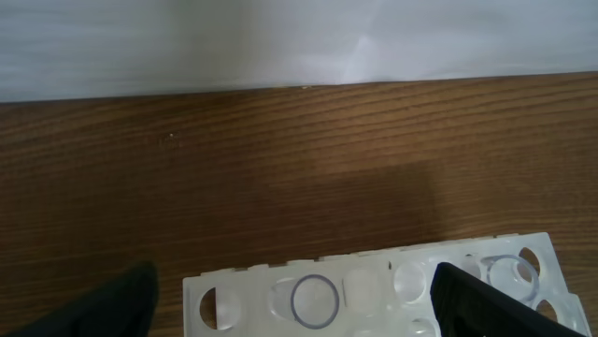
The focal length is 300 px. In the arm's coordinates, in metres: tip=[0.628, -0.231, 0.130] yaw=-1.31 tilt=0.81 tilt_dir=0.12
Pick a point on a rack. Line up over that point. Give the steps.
Rack: pixel (374, 281)
Where the gripper would land: (285, 279)
Error right in the picture ≈ 0.040 m
Error up in the picture ≈ 0.000 m
Picture right, in the arm's axes = (cos(yaw), sin(yaw)) = (cos(-1.31), sin(-1.31)) = (0.258, -0.966)
Picture up, in the arm's axes = (-sin(yaw), cos(yaw)) = (0.966, 0.258)
Move = error right × picture right + error up × picture up = 0.040 × (0.258, -0.966) + 0.000 × (0.966, 0.258) = (0.010, -0.039) m
Goal = tip + move = (0.628, -0.231) + (0.010, -0.039) = (0.638, -0.270) m
Length of the move = √(0.010² + (-0.039)²) = 0.040 m
Lined up to begin with (within 0.02 m)? 0.040 ≥ 0.02, so no
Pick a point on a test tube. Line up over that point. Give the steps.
Test tube: pixel (313, 299)
Where the gripper would land: (285, 279)
Error right in the picture ≈ 0.012 m
Error up in the picture ≈ -0.008 m
Picture right, in the arm's axes = (cos(yaw), sin(yaw)) = (cos(-1.31), sin(-1.31)) = (0.258, -0.966)
Picture up, in the arm's axes = (-sin(yaw), cos(yaw)) = (0.966, 0.258)
Move = error right × picture right + error up × picture up = 0.012 × (0.258, -0.966) + (-0.008) × (0.966, 0.258) = (-0.005, -0.014) m
Goal = tip + move = (0.628, -0.231) + (-0.005, -0.014) = (0.623, -0.245) m
Length of the move = √((-0.005)² + (-0.014)²) = 0.015 m
Lined up to begin with (within 0.02 m)? 0.015 < 0.02, so yes
